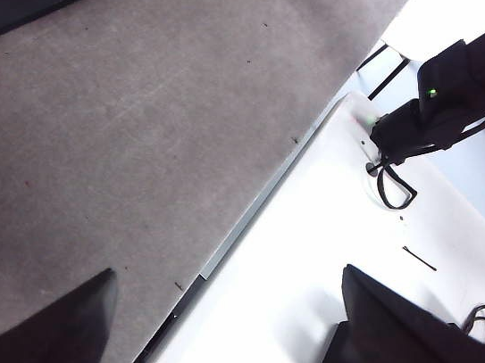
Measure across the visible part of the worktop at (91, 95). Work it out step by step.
True size: about 25.2 cm
Opposite edges: (9, 32), (243, 211)
Apparent size = sqrt((243 - 9)^2 + (211 - 32)^2) = 295 px
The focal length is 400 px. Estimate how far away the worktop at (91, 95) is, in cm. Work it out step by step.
Depth = focal length * true size / apparent size = 400 * 25.2 / 295 = 34.2 cm
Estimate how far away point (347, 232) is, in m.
0.438
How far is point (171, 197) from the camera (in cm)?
35.5
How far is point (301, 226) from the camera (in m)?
0.410
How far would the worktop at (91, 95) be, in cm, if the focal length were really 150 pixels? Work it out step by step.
Depth = focal length * true size / apparent size = 150 * 25.2 / 295 = 12.8 cm
